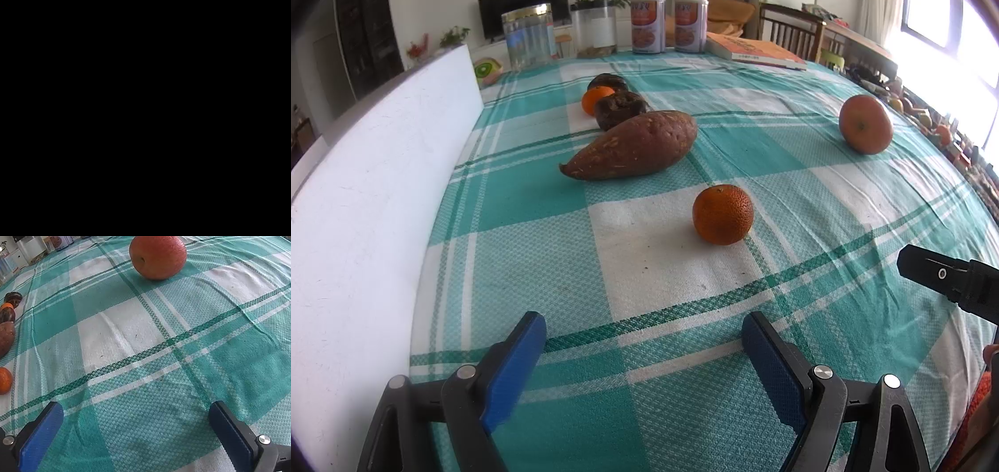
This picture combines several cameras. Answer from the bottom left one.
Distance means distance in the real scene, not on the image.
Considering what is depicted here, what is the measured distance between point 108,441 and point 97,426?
0.01 metres

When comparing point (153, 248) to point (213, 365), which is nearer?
point (213, 365)

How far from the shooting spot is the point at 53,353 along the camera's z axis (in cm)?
17.0

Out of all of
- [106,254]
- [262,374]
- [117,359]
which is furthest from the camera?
[106,254]

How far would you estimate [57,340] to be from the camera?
0.591ft

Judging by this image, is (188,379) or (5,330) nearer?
(188,379)

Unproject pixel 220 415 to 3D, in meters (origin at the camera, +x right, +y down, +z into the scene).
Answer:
(0.046, 0.037, 0.094)

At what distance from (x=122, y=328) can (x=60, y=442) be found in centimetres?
12.1

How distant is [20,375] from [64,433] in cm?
9.9

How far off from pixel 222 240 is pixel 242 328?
234 mm

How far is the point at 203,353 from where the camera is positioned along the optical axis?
0.14 meters

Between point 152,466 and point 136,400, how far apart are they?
0.05m

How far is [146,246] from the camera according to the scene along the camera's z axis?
16.7 centimetres

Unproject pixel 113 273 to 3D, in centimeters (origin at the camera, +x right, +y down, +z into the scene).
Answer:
(-4.7, -12.3, 24.0)

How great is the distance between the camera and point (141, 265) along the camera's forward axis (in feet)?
0.61

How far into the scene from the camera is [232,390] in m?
0.12

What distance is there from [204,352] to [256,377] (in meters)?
0.05

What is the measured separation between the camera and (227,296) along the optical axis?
0.17 metres

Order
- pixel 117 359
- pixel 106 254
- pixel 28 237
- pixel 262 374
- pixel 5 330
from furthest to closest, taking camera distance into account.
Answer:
pixel 28 237
pixel 106 254
pixel 5 330
pixel 117 359
pixel 262 374

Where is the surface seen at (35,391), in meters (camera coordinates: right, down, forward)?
(-0.111, 0.038, 0.146)

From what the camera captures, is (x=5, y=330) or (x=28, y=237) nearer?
(x=5, y=330)

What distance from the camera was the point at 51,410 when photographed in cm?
9.5

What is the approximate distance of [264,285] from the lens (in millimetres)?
172
